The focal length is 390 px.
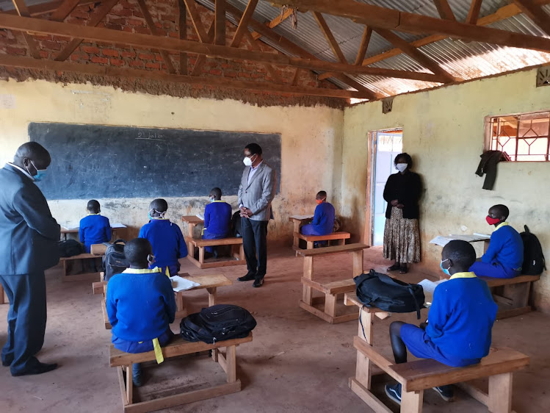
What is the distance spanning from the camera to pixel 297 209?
24.5 feet

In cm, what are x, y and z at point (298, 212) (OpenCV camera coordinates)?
(45, 12, 747)

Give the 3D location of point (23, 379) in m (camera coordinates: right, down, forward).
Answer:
(-1.71, 1.18, 2.67)

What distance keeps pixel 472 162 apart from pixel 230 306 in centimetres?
381

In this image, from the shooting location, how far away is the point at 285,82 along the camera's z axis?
23.4 ft

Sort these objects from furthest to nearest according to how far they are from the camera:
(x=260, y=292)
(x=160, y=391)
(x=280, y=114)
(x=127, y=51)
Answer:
(x=280, y=114), (x=127, y=51), (x=260, y=292), (x=160, y=391)

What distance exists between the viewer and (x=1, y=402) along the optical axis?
241 cm

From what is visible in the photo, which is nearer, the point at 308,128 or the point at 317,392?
the point at 317,392

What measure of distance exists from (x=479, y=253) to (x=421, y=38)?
2818 millimetres

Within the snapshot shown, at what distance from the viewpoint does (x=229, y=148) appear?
6798 millimetres

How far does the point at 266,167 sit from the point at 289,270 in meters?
1.66

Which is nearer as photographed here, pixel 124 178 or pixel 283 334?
pixel 283 334

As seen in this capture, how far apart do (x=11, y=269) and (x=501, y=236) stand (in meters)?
4.15

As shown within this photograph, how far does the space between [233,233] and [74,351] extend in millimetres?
3060

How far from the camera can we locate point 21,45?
215 inches

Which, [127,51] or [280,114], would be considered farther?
[280,114]

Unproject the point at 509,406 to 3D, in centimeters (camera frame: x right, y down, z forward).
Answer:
(138, 117, 231)

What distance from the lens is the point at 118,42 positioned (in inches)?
149

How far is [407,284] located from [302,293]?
1.85 meters

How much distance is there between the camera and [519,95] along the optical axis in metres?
4.37

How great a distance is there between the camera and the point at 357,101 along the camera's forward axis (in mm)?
7440

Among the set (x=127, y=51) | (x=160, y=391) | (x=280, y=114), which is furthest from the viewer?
(x=280, y=114)

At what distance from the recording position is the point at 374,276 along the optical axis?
8.88ft
